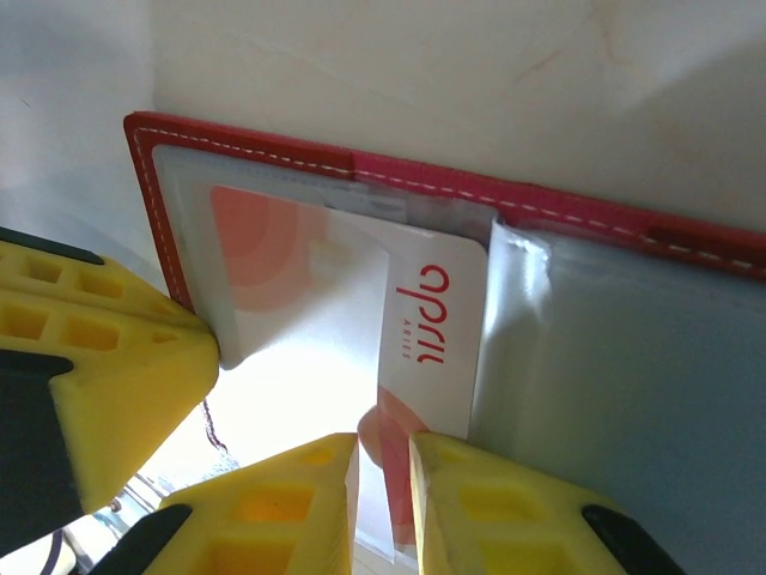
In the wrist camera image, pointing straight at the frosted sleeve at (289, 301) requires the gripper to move up.
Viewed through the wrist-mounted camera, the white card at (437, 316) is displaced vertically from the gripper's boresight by 3.3 cm up.
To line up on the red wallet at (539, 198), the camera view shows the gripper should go up.
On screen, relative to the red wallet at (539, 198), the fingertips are lower.
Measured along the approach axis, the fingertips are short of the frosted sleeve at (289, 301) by 1.7 cm.
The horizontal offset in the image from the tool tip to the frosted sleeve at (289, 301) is 2.0 cm to the left.
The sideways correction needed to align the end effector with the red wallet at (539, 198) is 2.0 cm to the right.
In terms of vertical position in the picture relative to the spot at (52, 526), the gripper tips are further up.
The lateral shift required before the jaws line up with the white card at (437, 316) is 0.8 cm to the right.
